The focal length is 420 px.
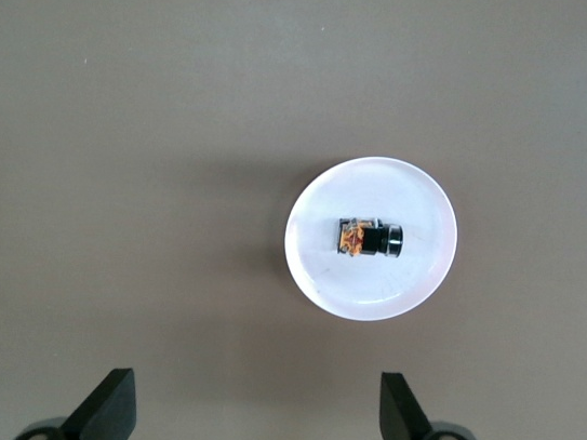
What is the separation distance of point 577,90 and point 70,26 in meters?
0.51

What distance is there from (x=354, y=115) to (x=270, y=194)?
120 millimetres

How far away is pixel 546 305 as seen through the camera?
0.49m

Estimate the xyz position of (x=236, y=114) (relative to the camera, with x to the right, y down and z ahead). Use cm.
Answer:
(-5.9, -10.9, 43.3)

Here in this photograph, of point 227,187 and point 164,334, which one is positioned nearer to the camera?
point 227,187

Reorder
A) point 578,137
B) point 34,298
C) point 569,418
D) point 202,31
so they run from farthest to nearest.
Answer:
point 569,418 → point 34,298 → point 578,137 → point 202,31

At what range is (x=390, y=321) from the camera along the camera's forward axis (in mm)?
496

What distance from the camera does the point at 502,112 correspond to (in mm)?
433

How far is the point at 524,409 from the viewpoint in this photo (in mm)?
528

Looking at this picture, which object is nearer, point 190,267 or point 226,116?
point 226,116

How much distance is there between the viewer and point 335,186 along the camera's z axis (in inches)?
17.67

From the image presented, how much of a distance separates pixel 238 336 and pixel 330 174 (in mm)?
224

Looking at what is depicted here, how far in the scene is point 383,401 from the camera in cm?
14.5

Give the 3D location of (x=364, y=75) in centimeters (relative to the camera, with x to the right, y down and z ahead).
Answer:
(7.2, -14.5, 42.4)

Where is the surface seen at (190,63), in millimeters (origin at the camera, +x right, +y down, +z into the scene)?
(-103, -157, 420)

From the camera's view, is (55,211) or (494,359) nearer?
(55,211)

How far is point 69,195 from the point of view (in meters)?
0.46

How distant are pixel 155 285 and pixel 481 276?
14.89 inches

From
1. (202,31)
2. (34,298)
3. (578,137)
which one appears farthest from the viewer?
(34,298)

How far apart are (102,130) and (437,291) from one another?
0.41 metres

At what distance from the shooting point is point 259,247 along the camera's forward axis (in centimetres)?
47.2

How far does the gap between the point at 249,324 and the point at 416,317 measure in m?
0.20

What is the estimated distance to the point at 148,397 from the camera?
0.52 metres
